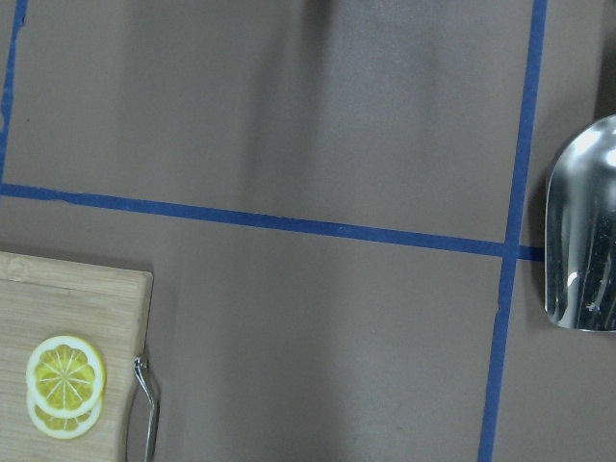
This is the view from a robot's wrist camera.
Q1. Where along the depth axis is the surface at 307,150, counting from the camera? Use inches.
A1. 13.0 inches.

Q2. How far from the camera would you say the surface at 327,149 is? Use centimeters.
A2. 32.8 centimeters.

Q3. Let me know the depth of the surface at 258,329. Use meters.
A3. 0.330 meters.

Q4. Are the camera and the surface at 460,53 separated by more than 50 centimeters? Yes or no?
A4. No.

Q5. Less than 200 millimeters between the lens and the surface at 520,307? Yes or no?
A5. No.

